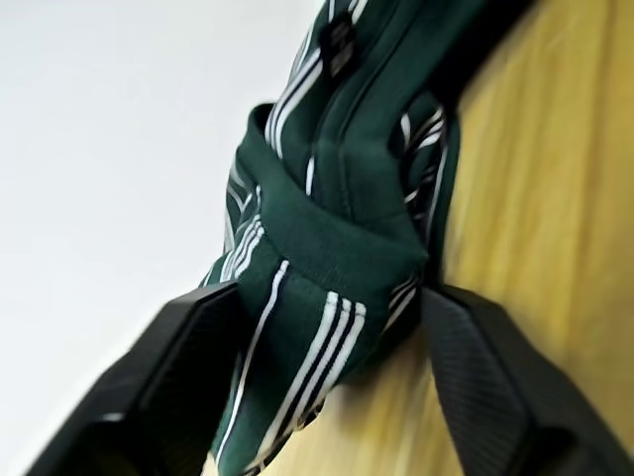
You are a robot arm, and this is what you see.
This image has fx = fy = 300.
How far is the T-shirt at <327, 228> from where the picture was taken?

~0.093 meters

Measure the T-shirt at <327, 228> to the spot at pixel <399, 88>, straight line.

~0.067 meters

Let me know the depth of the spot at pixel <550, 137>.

~0.084 meters

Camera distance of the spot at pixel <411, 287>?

~0.091 meters

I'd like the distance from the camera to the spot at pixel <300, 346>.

~0.088 meters

